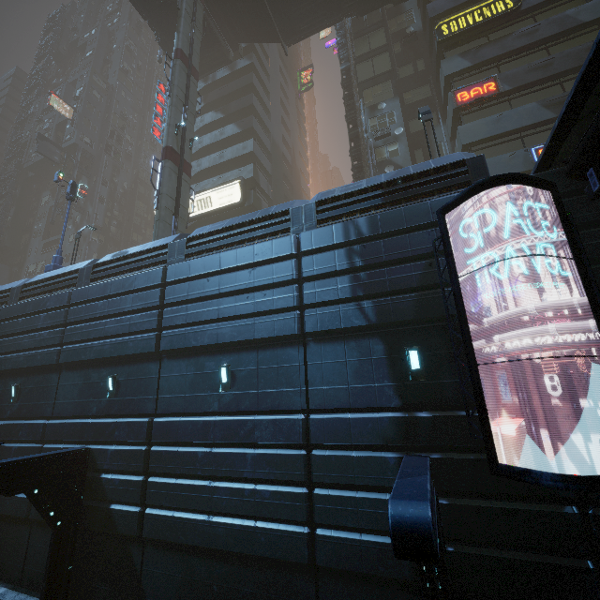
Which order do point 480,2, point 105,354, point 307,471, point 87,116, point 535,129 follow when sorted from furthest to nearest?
point 87,116
point 480,2
point 535,129
point 105,354
point 307,471

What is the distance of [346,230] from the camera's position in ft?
32.2

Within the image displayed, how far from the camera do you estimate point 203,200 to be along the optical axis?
28.9 m

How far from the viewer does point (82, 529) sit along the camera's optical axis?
1096cm

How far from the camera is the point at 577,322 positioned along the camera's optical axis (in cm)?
709

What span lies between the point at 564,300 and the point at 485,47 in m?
22.5

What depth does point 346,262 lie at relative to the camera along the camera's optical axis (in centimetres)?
950

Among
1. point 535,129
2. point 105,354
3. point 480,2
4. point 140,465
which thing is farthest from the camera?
point 480,2

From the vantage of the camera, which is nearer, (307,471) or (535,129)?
(307,471)

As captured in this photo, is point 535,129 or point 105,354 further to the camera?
point 535,129

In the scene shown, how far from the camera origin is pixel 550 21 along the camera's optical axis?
19.0 m

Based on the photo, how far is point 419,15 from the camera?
1059 inches

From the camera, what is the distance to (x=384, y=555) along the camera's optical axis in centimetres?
715

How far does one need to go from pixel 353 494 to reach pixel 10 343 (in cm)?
1824

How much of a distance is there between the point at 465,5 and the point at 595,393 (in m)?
28.8

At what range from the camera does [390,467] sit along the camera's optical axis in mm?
7578

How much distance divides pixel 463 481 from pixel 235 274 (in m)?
9.03

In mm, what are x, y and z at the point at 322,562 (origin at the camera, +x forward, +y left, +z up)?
(7598, -582, -6636)

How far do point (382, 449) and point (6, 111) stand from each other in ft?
328

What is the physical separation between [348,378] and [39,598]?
1235 cm

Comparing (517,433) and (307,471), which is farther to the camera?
(307,471)

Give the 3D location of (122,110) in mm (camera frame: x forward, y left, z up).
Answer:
(49406, 29258, 31265)

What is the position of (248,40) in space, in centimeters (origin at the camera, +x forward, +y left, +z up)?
(3016, 514, 2606)
